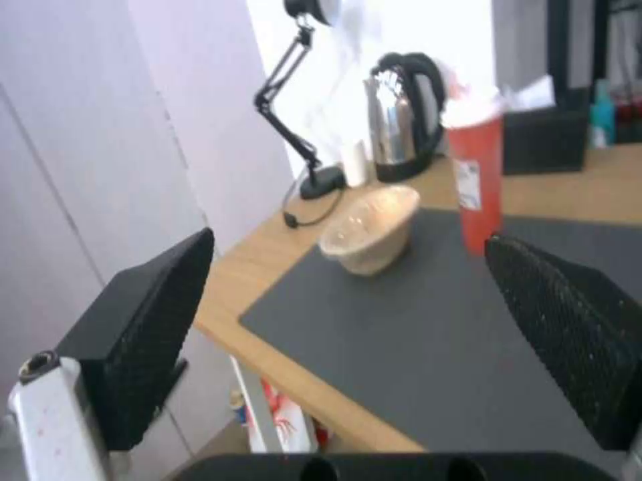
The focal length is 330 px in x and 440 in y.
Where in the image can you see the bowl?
(371,230)

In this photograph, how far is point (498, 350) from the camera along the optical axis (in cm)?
39.1

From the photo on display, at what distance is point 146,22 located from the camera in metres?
1.082

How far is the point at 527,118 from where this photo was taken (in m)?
0.649

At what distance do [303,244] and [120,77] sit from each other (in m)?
0.824

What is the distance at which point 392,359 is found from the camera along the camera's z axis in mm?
432

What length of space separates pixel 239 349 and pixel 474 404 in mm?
370

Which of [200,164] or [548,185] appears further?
[200,164]

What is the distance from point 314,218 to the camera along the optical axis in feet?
2.897

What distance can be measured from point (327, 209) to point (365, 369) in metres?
0.501

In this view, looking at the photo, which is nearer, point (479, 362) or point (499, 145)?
point (479, 362)

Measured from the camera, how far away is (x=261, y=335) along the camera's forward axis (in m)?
0.563

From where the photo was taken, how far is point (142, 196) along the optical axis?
118.8 cm

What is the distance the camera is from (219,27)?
1185mm

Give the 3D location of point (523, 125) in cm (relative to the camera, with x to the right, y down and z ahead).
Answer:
(40.6, -17.2, 65.0)

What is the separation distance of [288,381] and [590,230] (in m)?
0.489

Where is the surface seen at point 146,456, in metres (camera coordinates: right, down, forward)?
(-0.760, 0.702, 1.392)
